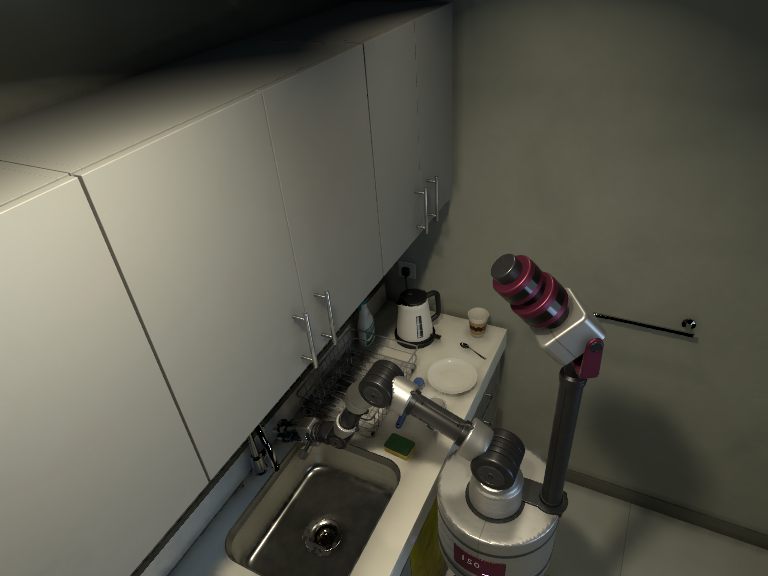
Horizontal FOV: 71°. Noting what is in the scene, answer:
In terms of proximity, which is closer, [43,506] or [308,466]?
[43,506]

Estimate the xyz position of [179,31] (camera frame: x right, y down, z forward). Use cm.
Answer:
(-47.9, -60.1, 126.3)

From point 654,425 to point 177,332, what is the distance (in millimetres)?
2122

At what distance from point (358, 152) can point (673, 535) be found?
2.327 meters

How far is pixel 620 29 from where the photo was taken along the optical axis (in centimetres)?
158.5

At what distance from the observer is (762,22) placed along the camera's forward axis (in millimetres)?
1432

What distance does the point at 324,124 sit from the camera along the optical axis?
1.217m

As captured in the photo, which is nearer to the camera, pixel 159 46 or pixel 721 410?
pixel 159 46

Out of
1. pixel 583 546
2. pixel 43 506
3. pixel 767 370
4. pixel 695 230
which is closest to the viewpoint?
pixel 43 506

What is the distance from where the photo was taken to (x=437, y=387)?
6.925 ft

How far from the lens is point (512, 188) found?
2017 millimetres

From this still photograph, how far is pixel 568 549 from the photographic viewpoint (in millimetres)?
2472

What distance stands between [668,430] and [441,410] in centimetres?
143.3

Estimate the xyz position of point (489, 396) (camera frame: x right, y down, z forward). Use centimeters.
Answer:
(45.8, 47.1, 234.1)

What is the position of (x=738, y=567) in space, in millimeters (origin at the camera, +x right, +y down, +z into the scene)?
(1548, 1220, 2354)

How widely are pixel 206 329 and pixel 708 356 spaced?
6.136ft

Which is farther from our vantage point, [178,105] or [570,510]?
[570,510]

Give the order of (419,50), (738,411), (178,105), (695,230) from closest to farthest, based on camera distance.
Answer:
(178,105), (419,50), (695,230), (738,411)

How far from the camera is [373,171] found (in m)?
1.476

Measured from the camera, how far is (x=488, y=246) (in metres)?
2.206

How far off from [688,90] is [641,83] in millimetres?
131

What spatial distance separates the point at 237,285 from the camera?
3.487 feet

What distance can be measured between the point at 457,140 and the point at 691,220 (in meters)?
0.844
